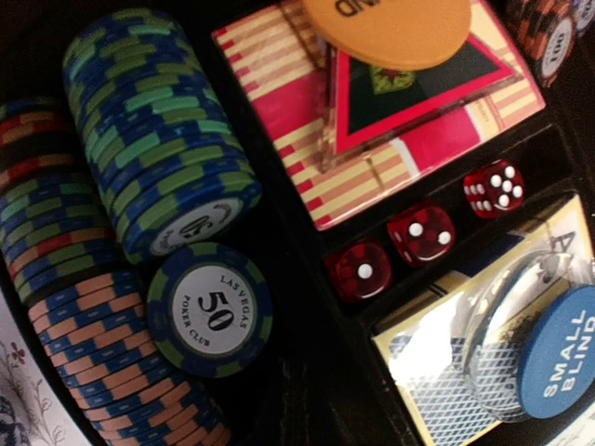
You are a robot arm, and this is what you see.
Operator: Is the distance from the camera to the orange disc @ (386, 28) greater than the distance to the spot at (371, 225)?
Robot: nope
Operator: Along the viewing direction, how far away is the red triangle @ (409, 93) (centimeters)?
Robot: 7.0 centimeters
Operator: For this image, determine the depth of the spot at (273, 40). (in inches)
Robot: 3.1 inches
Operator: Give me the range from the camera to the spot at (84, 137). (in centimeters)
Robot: 6.4 centimeters
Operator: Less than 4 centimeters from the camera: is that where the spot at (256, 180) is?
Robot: nope
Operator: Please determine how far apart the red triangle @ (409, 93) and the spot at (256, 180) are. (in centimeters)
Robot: 4.4 centimeters
